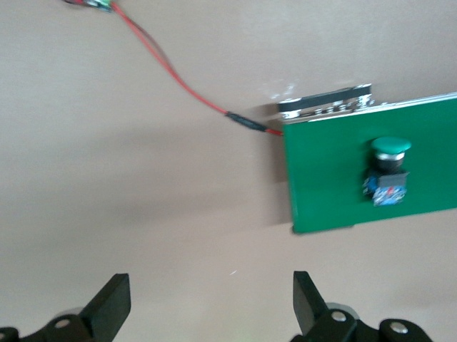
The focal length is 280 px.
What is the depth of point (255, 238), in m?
0.451
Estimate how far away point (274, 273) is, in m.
0.476
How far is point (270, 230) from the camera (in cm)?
44.8
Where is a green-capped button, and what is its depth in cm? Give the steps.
Location: (389, 145)
Edges: (371, 145), (410, 145)
Apparent span = 410 - 371 = 39 px
True span: about 4.5 cm
Distance from the camera = focal length * true span / apparent span = 280 * 4.5 / 39 = 32.3 cm
